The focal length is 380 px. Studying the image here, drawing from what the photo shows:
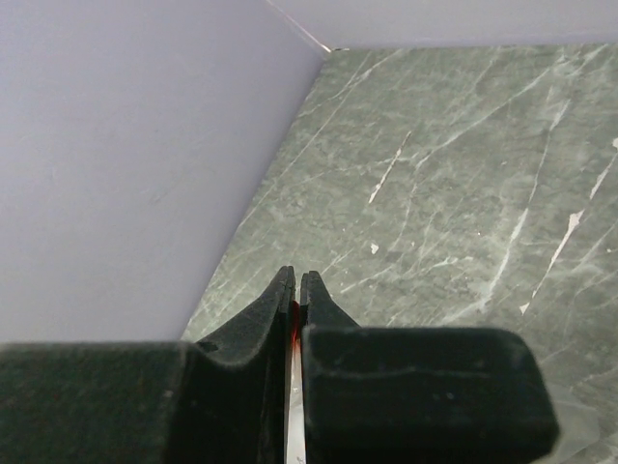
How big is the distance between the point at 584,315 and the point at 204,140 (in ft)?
1.937

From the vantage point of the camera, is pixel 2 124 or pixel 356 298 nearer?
pixel 356 298

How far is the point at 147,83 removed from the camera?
0.585m

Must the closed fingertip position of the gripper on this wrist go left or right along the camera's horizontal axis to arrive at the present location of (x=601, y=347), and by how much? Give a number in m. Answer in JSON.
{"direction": "right", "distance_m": 0.210}

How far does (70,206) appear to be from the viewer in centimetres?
58.8

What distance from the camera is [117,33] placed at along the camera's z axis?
54.4 centimetres

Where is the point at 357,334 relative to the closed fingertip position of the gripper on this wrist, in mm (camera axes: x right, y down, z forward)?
(7, -7, -115)

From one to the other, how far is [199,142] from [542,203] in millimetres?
532

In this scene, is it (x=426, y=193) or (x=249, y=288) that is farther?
(x=249, y=288)

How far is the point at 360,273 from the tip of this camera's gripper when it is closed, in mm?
319

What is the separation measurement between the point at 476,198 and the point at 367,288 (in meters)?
0.156

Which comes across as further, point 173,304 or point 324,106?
point 173,304

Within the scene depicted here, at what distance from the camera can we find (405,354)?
0.109 ft

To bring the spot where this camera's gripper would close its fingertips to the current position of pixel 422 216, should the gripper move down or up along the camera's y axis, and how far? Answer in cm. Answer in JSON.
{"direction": "up", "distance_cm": 3.2}

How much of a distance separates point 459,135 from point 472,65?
0.093m

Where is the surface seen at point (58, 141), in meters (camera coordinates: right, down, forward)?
(-0.379, -0.129, 0.552)

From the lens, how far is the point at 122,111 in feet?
1.907

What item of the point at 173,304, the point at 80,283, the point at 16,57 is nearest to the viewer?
the point at 16,57

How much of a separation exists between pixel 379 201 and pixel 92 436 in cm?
46.4

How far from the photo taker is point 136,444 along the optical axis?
28 mm

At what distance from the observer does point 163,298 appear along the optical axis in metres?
0.722

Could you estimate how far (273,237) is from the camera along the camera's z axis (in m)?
0.620

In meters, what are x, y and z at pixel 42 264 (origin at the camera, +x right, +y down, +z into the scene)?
(-0.434, 0.056, 0.597)

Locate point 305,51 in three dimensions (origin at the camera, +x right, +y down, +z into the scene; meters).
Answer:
(-0.020, -0.329, 0.700)

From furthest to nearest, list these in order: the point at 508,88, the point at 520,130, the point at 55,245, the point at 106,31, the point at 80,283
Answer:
the point at 80,283 → the point at 55,245 → the point at 106,31 → the point at 508,88 → the point at 520,130

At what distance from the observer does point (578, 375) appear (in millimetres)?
277

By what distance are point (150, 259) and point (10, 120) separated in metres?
0.290
